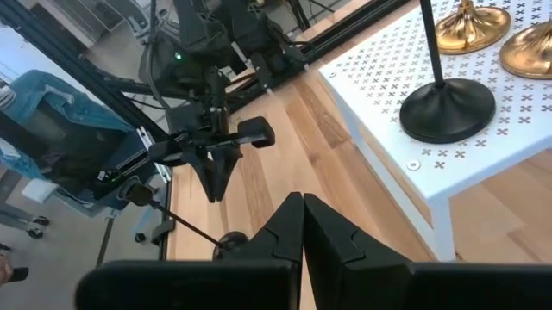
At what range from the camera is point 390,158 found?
0.235 metres

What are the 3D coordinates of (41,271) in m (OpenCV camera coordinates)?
(-2.140, 1.056, 2.513)

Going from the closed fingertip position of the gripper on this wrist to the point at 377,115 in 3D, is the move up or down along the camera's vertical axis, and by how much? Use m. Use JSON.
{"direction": "up", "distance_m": 0.057}

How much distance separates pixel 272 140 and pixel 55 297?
8.918 feet

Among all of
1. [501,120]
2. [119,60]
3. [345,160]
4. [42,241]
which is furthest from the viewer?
[119,60]

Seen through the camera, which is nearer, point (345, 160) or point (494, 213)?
point (494, 213)

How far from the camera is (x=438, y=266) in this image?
35 mm

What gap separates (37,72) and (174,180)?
158.8cm

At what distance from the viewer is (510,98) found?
21.3cm

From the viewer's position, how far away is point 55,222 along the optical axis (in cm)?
302.6

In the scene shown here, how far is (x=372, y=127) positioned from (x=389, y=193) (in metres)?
0.159

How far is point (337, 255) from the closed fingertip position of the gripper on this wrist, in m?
0.048

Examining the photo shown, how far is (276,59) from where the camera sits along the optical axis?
0.680 meters

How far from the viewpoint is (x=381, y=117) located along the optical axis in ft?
0.865

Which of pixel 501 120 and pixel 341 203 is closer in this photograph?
pixel 501 120

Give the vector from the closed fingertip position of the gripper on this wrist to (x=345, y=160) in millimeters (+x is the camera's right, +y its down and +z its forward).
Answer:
(102, -11, 347)

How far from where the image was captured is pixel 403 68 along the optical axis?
291 millimetres

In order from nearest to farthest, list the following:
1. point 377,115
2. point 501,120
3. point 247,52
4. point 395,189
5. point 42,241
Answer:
point 501,120
point 377,115
point 395,189
point 247,52
point 42,241

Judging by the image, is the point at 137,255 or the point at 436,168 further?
the point at 137,255

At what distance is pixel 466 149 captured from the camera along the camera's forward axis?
0.675 ft

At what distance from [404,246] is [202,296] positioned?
13.77 inches

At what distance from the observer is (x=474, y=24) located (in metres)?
0.259

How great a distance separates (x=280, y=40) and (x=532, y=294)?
68.2 centimetres

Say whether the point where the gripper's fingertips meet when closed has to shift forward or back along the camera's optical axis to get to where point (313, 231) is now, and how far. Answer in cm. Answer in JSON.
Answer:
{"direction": "back", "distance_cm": 2.8}

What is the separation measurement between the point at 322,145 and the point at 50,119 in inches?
71.06

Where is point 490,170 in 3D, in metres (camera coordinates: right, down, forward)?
(0.149, 0.010, 0.193)

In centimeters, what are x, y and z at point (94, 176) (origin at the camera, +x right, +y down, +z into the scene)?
(-52.1, 5.8, 78.9)
